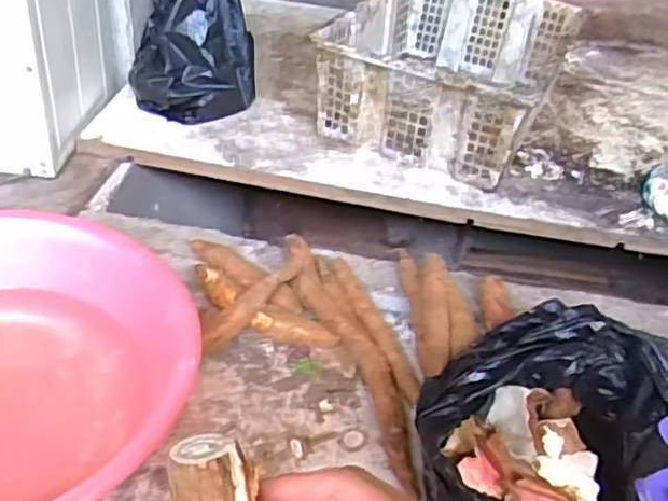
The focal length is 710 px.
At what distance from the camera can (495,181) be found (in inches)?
41.00

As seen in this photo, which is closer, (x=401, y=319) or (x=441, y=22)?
(x=401, y=319)

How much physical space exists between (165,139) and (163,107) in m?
0.078

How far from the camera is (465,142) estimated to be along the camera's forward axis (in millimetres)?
1027

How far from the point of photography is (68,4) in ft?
3.156

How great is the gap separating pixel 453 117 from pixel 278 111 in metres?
0.318

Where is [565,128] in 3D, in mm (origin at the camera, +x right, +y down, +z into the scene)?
(404, -213, 1256)

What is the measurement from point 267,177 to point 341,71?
190 mm

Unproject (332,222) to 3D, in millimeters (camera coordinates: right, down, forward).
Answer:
(-5, -67, 1692)

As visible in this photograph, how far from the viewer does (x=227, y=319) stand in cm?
78.6

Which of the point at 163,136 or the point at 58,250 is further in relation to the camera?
the point at 163,136

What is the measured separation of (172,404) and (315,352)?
0.825 ft

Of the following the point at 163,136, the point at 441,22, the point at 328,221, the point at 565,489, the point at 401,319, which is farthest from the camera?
the point at 328,221

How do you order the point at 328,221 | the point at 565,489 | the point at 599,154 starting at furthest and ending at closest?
the point at 328,221 > the point at 599,154 > the point at 565,489

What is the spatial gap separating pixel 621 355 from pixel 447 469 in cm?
24.3

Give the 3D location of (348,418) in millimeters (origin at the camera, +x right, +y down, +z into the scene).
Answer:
(15, 172, 738)

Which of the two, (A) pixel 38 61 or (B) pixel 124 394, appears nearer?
(B) pixel 124 394

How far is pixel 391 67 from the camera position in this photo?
0.990m

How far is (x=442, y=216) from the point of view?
100.7 centimetres

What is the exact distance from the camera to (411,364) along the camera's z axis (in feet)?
2.675

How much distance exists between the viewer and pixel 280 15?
1557 mm

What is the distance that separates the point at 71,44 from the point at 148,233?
0.295 m

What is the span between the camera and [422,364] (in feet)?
2.611
